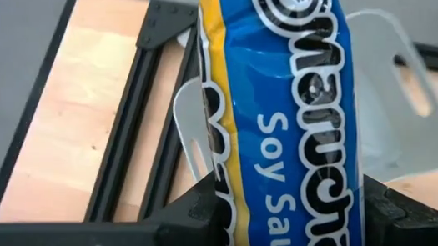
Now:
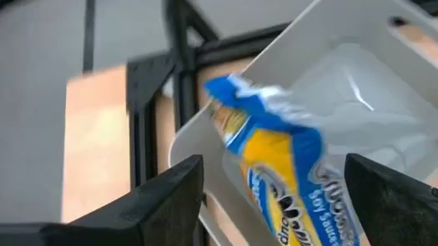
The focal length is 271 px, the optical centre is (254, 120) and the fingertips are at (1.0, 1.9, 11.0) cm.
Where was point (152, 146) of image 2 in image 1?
[149, 85]
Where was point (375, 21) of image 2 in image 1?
[382, 55]
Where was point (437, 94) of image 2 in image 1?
[404, 130]
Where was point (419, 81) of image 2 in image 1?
[395, 114]
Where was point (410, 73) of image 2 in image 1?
[391, 105]
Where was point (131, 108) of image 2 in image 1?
[141, 43]
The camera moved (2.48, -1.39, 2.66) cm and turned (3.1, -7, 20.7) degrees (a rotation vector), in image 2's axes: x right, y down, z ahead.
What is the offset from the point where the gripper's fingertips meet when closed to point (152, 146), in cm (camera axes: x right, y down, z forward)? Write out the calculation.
In image 1: (149, 85)
Lens distortion: small
Without the rotation = (149, 85) rotated by (-3.1, 7, -20.7) degrees = (182, 133)
Shift in x = 182 − 152 = 30 px
Pixels from centre = 182 − 254 = -72 px
Depth = (focal length × move right − pixels from centre × move ahead) ÷ shift = (271 × 2.48 − (-72) × 2.66) ÷ 30 = (672.08 − (-191.52)) ÷ 30 = 863.6 ÷ 30 = 28.8 cm
Right of the camera = (x − centre x) × depth ÷ focal length = (152 − 254) × 28.8 ÷ 271 = -10.8 cm
Down from the camera = (y − centre y) × depth ÷ focal length = (146 − 120) × 28.8 ÷ 271 = 2.8 cm
From the fingertips = (right, down, depth) − fingertips = (-10.8, 2.8, 28.8) − (1.0, 1.9, 11.0) = (-11.8, 0.9, 17.8) cm
Would the fingertips close on that exact spot? no
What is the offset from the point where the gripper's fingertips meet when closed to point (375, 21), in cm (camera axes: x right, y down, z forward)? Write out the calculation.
In image 1: (382, 55)
Lens distortion: small
Without the rotation = (382, 55) rotated by (-3.1, 7, -20.7) degrees = (391, 18)
Shift in x = 391 − 375 = 16 px
Pixels from centre = 391 − 254 = 137 px
Depth = (focal length × move right − pixels from centre × move ahead) ÷ shift = (271 × 2.48 − 137 × 2.66) ÷ 16 = (672.08 − 364.42) ÷ 16 = 307.66 ÷ 16 = 19.2 cm
Right of the camera = (x − centre x) × depth ÷ focal length = (375 − 254) × 19.2 ÷ 271 = 8.6 cm
Down from the camera = (y − centre y) × depth ÷ focal length = (21 − 120) × 19.2 ÷ 271 = -7.0 cm
From the fingertips = (right, down, depth) − fingertips = (8.6, -7.0, 19.2) − (1.0, 1.9, 11.0) = (7.6, -8.9, 8.2) cm
Would the fingertips close on that exact spot? no
